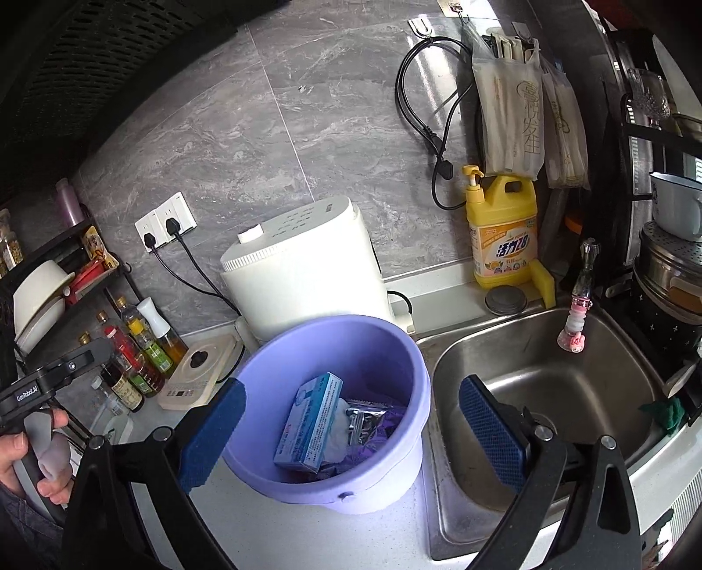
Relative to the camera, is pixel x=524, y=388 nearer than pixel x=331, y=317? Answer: No.
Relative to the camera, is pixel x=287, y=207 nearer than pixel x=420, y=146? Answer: No.
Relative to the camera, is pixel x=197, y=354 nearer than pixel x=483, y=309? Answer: No.
